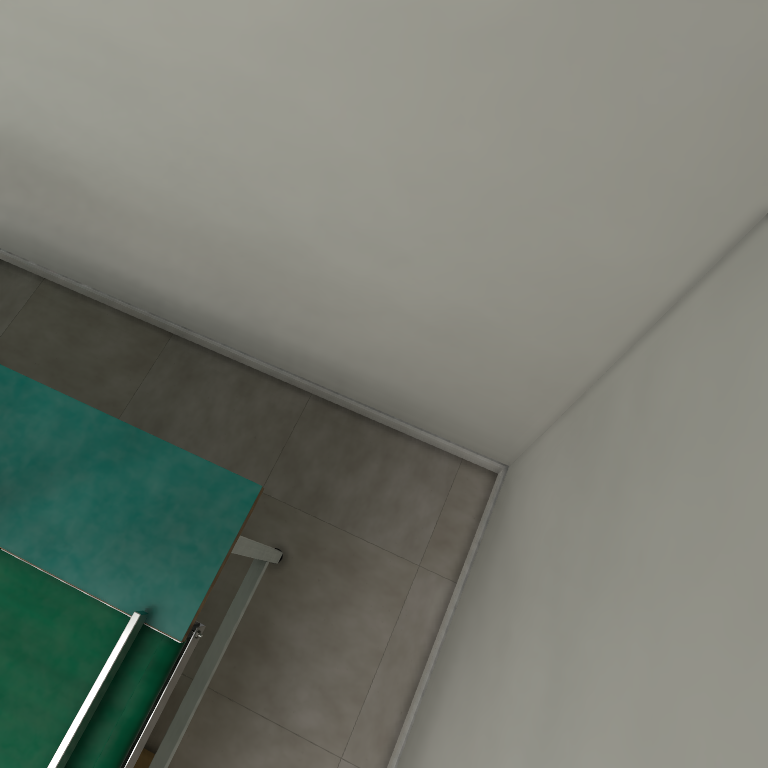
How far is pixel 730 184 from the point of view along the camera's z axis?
0.600 meters

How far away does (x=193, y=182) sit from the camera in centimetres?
108.3

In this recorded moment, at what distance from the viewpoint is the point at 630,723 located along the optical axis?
1.497 ft

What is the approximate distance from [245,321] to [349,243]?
75.2 centimetres

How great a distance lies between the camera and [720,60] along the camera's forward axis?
496 millimetres

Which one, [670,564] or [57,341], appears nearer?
[670,564]

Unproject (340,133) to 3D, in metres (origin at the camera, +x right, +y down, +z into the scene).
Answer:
(-0.062, -0.355, 0.787)

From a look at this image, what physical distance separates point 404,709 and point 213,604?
27.05 inches

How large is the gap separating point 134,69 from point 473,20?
570mm

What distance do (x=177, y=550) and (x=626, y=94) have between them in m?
1.096

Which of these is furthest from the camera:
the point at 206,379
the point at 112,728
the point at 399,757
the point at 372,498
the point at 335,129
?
the point at 206,379

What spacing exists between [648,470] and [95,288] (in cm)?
206.7

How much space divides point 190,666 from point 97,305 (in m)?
1.378

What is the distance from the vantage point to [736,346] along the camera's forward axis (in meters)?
0.552

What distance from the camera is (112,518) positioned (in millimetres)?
1171

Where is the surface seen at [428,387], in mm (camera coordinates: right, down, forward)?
(123, 10, 1533)

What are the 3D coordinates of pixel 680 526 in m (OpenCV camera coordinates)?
(0.273, 0.131, 0.512)

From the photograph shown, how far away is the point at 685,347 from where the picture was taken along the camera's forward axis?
2.266 feet

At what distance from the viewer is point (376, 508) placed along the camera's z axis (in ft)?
6.285

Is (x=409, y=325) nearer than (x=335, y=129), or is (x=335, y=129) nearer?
(x=335, y=129)

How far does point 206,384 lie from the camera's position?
6.801ft

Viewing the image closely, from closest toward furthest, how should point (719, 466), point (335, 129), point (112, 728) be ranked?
1. point (719, 466)
2. point (335, 129)
3. point (112, 728)

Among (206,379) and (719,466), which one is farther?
(206,379)
